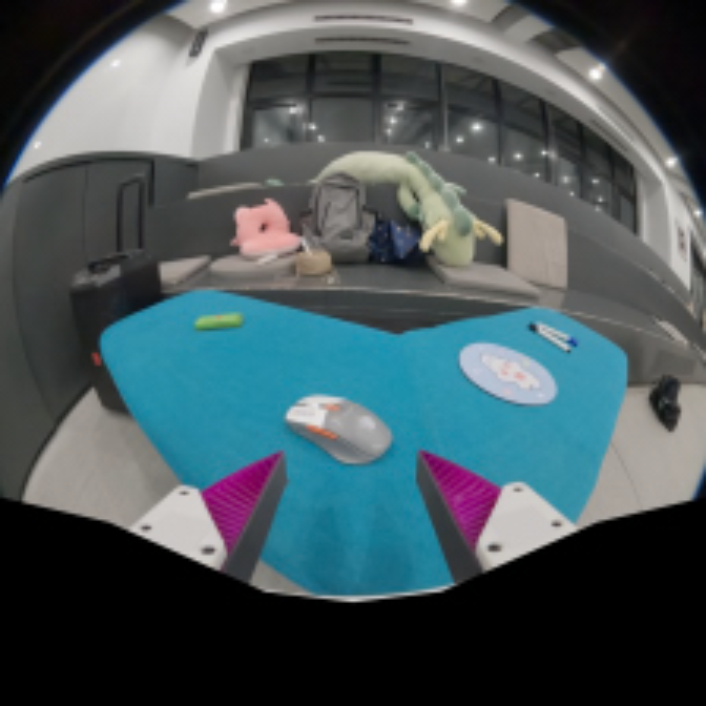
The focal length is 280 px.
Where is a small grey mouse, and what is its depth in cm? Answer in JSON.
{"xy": [345, 430], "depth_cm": 28.6}
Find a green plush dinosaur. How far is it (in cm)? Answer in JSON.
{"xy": [452, 231], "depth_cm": 102.2}
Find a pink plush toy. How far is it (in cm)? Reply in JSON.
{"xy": [260, 231], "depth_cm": 121.5}
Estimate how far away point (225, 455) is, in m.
0.271
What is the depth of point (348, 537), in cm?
20.0
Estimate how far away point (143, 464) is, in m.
0.639
